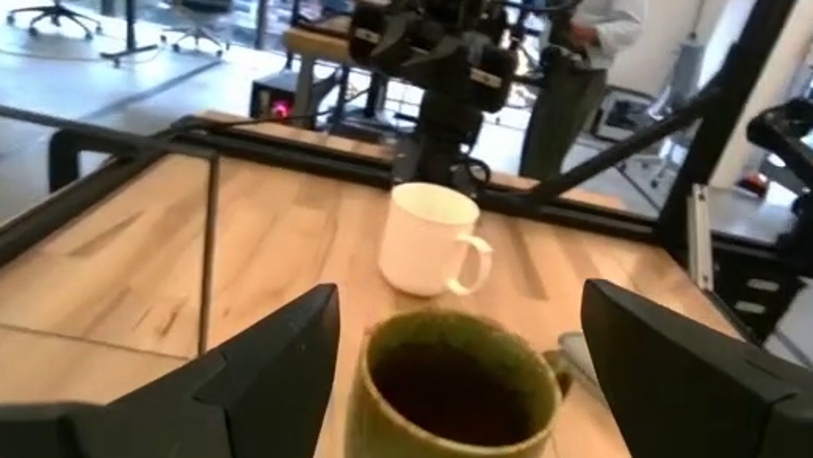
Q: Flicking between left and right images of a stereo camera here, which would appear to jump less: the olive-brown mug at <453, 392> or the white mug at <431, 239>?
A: the white mug
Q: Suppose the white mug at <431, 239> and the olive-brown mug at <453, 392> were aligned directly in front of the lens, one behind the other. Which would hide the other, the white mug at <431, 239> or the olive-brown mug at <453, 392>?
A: the olive-brown mug
